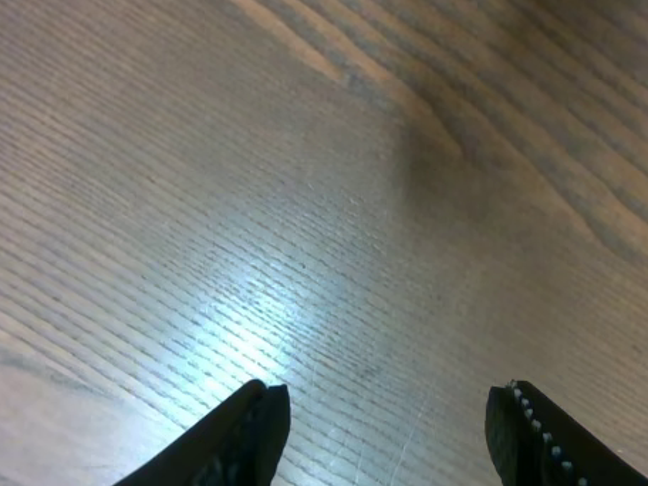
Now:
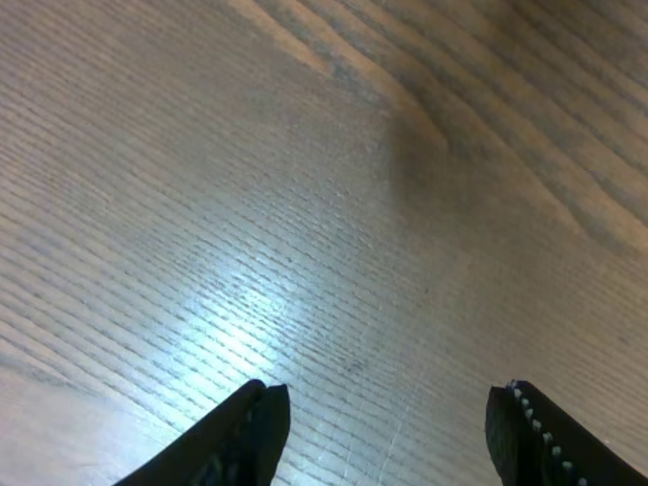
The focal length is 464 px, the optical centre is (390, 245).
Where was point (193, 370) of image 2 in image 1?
[207, 374]
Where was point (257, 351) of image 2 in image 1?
[270, 356]
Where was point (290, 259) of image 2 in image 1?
[304, 265]
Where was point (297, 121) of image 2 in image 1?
[313, 129]
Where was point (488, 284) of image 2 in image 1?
[500, 292]
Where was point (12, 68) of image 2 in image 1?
[36, 77]
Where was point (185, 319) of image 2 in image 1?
[200, 323]
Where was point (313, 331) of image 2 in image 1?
[326, 337]
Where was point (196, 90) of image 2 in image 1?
[214, 98]
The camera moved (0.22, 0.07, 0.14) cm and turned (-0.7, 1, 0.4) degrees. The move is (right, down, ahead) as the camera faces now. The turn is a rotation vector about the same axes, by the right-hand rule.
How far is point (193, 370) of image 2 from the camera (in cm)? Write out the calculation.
Match in image 1: (207, 374)
Lens distortion: small
Corrected for the turn = (207, 374) rotated by (0.7, -1, -0.4) degrees = (199, 370)
Disparity in x = 199 - 193 = 6 px, too small to triangulate
Estimated depth ≈ 21.6 cm
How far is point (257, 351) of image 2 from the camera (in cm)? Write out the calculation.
Match in image 1: (270, 356)
Lens distortion: small
Corrected for the turn = (270, 356) rotated by (0.7, -1, -0.4) degrees = (262, 351)
Disparity in x = 262 - 257 = 5 px, too small to triangulate
Estimated depth ≈ 21.7 cm
